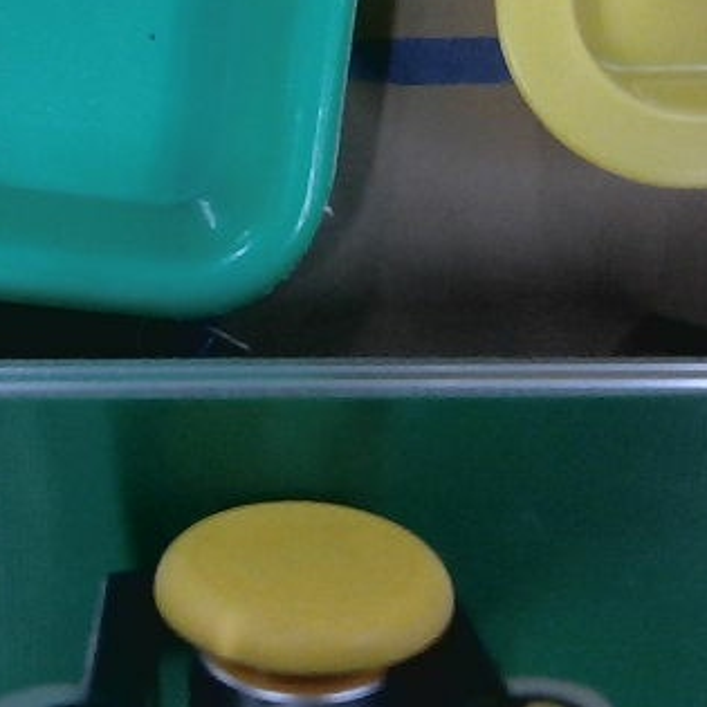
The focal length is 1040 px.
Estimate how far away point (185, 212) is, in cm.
21.6
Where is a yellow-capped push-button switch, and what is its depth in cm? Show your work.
Position in the image: (292, 593)
Endpoints: (158, 603), (449, 579)
Apparent span = sqrt((449 - 158)^2 + (603 - 579)^2) = 292 px
Real span ≈ 3.8 cm
Depth = focal length * real span / apparent span = 1040 * 3.8 / 292 = 13.5 cm
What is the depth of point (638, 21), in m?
0.221
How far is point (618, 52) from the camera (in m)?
0.221
